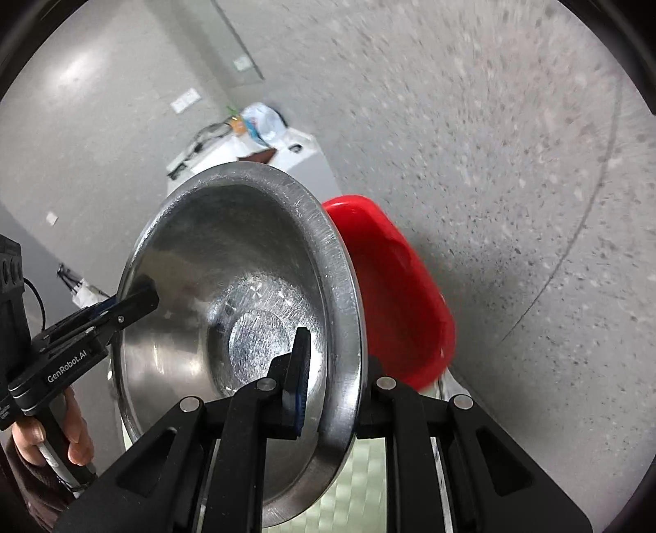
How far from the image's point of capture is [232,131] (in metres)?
1.191

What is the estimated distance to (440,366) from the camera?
15.3 cm

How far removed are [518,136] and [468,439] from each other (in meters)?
0.253

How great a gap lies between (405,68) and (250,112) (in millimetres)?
670

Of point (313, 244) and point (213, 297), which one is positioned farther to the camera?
point (213, 297)

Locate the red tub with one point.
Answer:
(393,296)

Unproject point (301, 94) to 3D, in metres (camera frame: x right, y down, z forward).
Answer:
(-0.057, -0.435, 0.498)

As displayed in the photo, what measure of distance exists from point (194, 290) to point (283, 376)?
0.126m

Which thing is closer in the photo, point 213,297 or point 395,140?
point 213,297

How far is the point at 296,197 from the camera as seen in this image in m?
0.083

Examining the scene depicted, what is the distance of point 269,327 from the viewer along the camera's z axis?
162 mm

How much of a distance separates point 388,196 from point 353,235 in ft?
0.967

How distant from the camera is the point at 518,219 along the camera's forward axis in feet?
0.756

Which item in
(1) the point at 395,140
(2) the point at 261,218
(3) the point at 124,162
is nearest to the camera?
(2) the point at 261,218

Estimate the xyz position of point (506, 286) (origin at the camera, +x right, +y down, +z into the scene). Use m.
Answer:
(0.295, 0.021, 0.332)

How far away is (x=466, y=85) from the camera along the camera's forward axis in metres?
0.166

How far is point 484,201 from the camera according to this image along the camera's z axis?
27.1cm

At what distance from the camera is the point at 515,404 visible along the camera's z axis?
1.653ft
